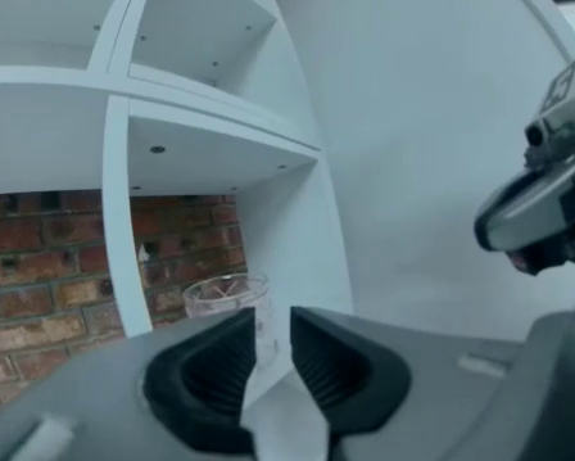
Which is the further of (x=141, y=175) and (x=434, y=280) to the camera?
(x=434, y=280)

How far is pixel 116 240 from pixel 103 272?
0.306 m

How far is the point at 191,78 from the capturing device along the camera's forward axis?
1.201 ft

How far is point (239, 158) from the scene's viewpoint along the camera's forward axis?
21.8cm

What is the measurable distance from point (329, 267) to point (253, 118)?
9.49 inches

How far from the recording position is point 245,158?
22.2 centimetres

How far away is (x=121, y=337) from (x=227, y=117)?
1.377 ft

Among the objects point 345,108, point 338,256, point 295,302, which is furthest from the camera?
point 345,108

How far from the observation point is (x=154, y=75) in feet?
0.326

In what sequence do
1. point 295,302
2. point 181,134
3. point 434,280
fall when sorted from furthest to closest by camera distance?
point 434,280
point 295,302
point 181,134

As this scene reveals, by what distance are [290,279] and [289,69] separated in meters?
0.391

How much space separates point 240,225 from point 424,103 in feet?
1.920

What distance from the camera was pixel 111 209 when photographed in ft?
0.273

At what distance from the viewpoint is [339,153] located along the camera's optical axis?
1.932 ft

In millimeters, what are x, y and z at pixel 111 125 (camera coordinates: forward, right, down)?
(81, -109, -65)

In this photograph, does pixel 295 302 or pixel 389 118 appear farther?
pixel 389 118

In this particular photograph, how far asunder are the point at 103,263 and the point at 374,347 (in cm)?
41.8

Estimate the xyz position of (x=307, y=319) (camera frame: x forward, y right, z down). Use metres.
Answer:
(0.097, 0.011, 0.046)

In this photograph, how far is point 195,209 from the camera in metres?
0.435

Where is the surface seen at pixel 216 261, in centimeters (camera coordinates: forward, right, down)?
(46.8, -17.9, 8.0)

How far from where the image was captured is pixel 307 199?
31.4 cm

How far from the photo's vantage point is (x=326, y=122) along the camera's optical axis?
594mm

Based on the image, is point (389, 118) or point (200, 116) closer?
point (200, 116)
